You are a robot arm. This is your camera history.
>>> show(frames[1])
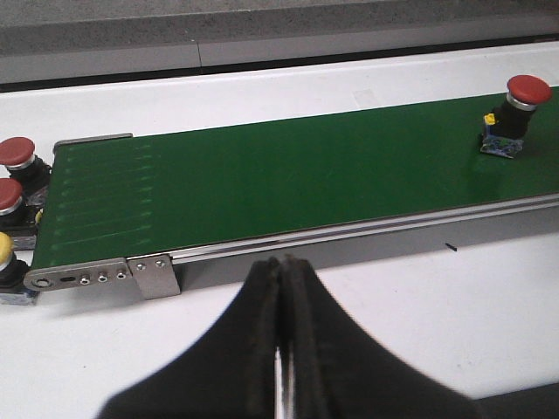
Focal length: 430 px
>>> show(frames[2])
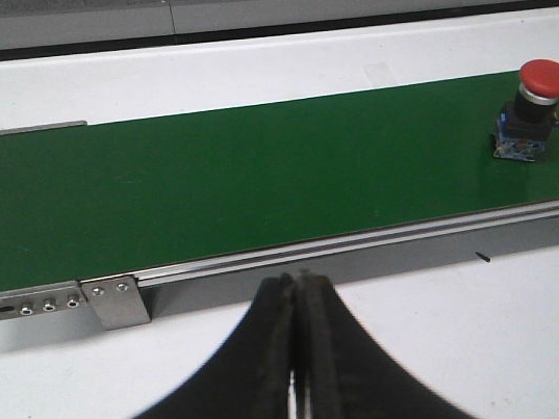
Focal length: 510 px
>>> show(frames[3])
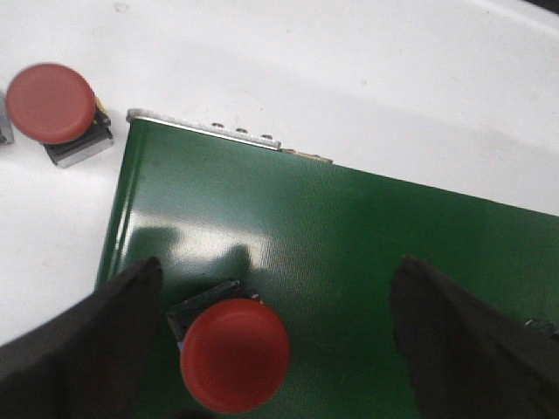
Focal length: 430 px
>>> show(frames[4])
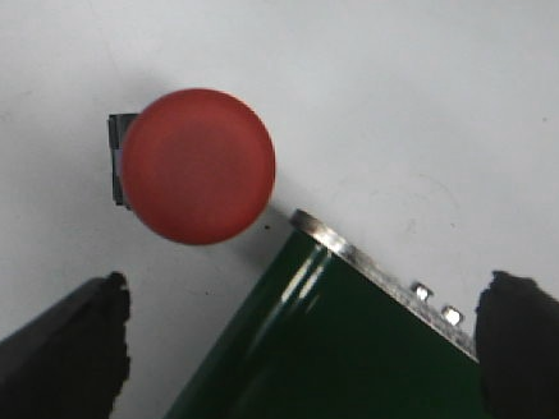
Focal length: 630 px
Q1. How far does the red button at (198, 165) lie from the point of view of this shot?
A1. about 15.6 cm

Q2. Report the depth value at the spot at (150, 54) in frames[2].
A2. about 59.7 cm

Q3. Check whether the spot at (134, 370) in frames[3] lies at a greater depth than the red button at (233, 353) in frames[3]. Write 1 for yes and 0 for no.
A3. 0

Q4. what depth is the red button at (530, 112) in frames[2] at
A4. about 36.7 cm

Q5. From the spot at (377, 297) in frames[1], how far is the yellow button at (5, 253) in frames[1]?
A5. about 32.6 cm

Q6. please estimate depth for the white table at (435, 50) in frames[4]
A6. about 25.4 cm

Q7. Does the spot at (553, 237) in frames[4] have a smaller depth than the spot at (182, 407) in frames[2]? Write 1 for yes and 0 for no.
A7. 0

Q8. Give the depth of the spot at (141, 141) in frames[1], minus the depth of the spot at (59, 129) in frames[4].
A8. 23.0 cm

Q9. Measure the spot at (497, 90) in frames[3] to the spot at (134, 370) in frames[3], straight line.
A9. about 36.5 cm

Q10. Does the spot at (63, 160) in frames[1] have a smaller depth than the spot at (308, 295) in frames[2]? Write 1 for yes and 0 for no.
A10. 0

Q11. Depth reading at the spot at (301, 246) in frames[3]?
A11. about 23.4 cm

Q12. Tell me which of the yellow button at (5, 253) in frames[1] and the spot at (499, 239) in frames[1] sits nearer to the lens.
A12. the yellow button at (5, 253) in frames[1]

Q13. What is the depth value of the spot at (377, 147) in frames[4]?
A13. about 25.1 cm

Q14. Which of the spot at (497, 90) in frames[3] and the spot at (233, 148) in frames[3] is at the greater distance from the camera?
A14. the spot at (497, 90) in frames[3]

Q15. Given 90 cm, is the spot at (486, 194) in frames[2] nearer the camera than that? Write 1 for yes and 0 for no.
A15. 1

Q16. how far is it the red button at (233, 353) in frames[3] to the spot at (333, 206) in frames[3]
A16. about 11.1 cm

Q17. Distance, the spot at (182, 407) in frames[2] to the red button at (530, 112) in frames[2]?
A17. about 37.0 cm

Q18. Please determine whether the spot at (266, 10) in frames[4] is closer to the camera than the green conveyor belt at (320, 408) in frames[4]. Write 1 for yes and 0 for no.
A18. 0

